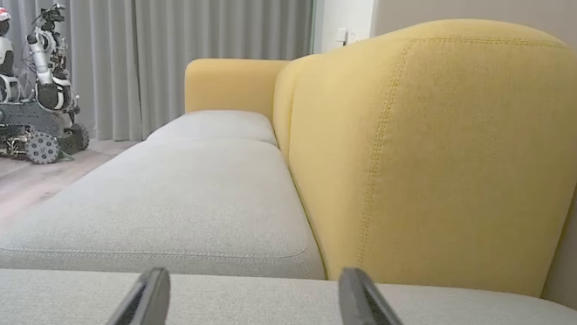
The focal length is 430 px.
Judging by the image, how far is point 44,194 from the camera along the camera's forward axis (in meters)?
2.029

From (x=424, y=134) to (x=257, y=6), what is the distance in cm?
330.3

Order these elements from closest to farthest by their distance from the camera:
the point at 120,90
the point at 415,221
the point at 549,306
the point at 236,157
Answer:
1. the point at 549,306
2. the point at 415,221
3. the point at 236,157
4. the point at 120,90

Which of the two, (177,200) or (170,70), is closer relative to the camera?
(177,200)

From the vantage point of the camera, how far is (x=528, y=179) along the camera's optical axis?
603 mm

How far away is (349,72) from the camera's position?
794 millimetres

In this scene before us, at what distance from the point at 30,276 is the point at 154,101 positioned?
11.217ft

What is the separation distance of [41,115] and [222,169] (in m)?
2.295

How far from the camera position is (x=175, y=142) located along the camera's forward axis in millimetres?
1462

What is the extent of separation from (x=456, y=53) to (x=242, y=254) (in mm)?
399

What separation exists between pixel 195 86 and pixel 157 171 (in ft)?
6.568

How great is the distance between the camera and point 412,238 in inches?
24.16

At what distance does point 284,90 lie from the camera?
2014mm

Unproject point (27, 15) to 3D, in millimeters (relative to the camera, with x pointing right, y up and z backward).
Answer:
(-2078, 1173, -3507)

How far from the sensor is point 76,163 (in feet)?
9.020

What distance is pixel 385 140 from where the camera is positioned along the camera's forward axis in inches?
23.64

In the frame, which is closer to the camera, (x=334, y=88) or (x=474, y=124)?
(x=474, y=124)

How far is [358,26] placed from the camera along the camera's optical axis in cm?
210.1

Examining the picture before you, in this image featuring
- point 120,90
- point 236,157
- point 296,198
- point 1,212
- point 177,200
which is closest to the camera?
point 177,200

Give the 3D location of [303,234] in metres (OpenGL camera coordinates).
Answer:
(0.027, -0.128, -0.765)

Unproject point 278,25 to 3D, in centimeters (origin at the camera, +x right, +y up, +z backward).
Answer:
(-8.6, 105.9, -368.3)

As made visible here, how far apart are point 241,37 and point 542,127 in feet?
10.838

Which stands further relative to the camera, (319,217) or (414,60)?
(319,217)
